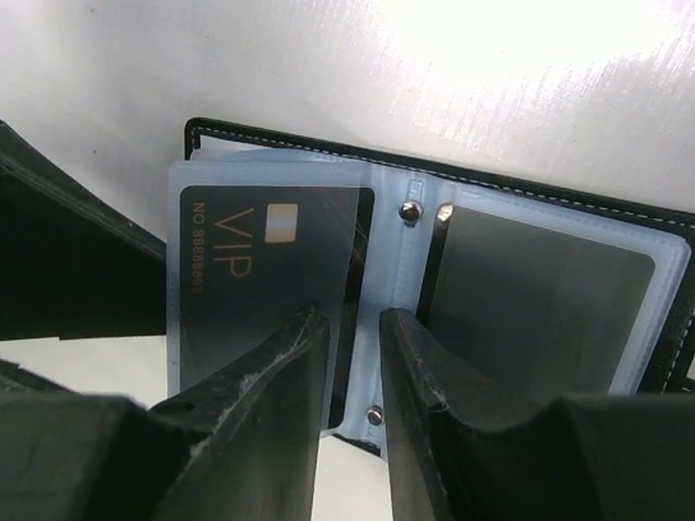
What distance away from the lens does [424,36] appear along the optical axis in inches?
5.20

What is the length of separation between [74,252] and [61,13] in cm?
11.1

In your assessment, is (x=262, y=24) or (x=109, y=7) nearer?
(x=262, y=24)

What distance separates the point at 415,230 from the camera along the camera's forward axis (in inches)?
5.48

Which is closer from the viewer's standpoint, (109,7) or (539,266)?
(539,266)

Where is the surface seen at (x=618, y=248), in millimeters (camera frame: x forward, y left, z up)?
(121, -67, 3)

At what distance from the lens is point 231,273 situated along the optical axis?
0.131 meters

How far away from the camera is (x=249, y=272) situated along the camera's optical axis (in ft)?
0.437

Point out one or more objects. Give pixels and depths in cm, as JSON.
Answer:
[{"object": "grey card", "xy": [538, 305], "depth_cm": 13.0}, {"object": "card holder", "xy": [686, 257], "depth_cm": 11.7}, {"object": "dark credit card marked VIP", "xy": [270, 253], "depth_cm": 13.4}]

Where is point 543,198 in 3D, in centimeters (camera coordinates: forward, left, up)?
(12.8, -5.1, 1.6)

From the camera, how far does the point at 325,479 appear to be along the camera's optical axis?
0.627ft

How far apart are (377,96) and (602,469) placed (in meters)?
0.127

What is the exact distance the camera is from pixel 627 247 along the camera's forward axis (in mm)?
120

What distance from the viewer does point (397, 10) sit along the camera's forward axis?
0.133 m

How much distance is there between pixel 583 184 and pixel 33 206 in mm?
138

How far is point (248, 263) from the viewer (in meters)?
0.132

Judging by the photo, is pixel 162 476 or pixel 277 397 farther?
pixel 277 397

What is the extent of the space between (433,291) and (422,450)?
0.075m
